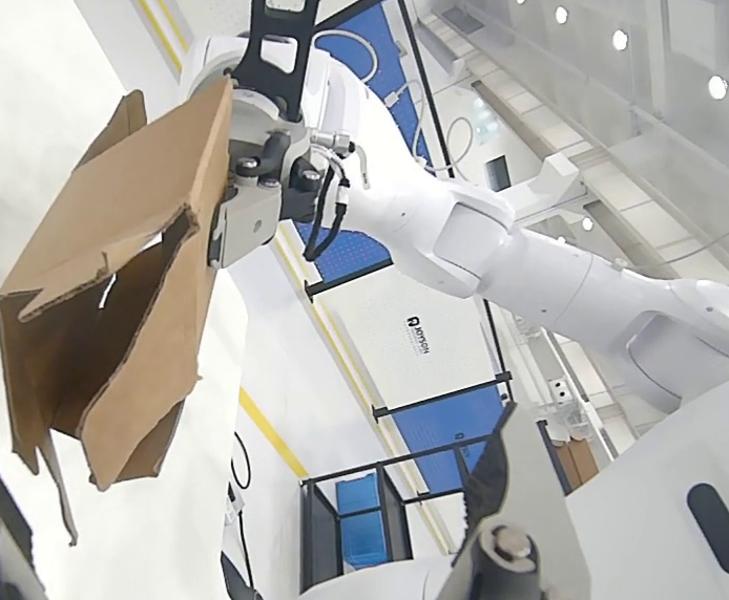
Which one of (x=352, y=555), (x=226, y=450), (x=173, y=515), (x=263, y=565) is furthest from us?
(x=352, y=555)

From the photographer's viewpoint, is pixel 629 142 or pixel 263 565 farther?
pixel 629 142

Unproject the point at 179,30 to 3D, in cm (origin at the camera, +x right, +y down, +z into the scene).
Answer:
(-100.3, -148.5, 280.9)

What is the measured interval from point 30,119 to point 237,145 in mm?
290

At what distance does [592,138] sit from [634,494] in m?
6.022

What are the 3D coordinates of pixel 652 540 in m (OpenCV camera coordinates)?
(0.225, 0.187, 0.416)

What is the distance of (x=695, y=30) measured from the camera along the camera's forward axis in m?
4.461

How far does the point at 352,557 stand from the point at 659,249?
4094 millimetres

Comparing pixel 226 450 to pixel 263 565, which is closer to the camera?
pixel 226 450

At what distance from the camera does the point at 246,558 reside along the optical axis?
5.173ft

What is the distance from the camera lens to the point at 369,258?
357.7 centimetres

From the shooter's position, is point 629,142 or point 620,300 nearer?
point 620,300

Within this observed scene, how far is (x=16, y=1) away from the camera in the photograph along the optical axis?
437 millimetres

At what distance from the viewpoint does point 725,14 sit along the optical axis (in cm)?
417.5

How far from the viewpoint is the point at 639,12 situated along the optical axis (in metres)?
4.862

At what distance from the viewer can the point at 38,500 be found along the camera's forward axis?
262 millimetres

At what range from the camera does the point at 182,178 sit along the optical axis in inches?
5.36

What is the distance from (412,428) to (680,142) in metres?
3.380

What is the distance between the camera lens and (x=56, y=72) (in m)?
0.465

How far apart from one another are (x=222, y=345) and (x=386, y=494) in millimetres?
1815

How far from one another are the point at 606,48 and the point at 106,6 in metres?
4.669

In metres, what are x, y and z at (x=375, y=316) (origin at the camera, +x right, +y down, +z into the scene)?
(0.080, 0.126, 3.984)

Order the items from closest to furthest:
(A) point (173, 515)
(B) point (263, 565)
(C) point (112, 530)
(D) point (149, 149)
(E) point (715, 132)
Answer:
(D) point (149, 149) < (C) point (112, 530) < (A) point (173, 515) < (B) point (263, 565) < (E) point (715, 132)
